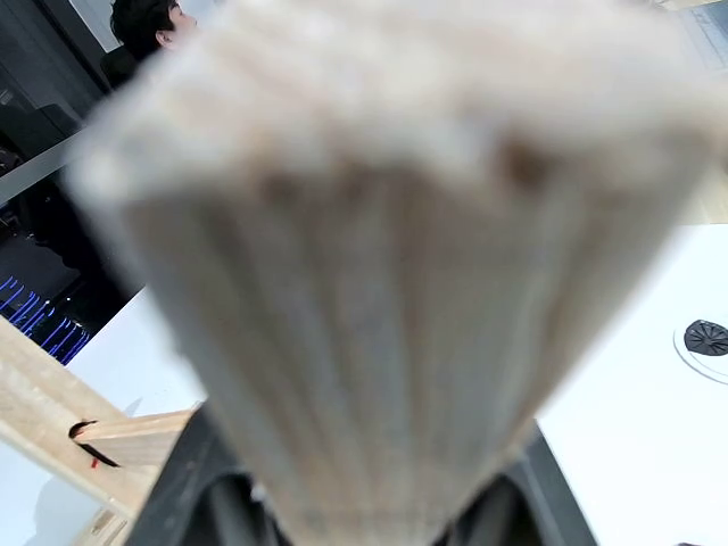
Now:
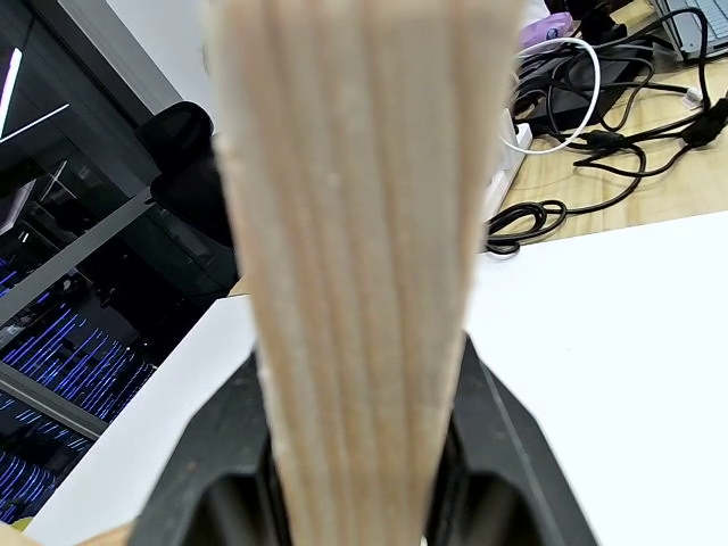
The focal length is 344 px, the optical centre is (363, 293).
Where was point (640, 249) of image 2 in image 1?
hidden
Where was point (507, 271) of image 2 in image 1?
hidden
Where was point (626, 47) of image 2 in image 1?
hidden
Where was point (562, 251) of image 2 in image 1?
hidden
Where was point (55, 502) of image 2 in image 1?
out of view
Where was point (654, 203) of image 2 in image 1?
hidden
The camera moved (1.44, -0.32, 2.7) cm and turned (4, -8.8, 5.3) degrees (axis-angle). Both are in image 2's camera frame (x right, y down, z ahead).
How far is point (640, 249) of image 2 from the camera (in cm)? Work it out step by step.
Same point in image 1: hidden, so can't triangulate
Estimated depth ≈ 26.2 cm
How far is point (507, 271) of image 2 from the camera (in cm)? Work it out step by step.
Same point in image 1: hidden, so can't triangulate
Estimated depth ≈ 31.9 cm
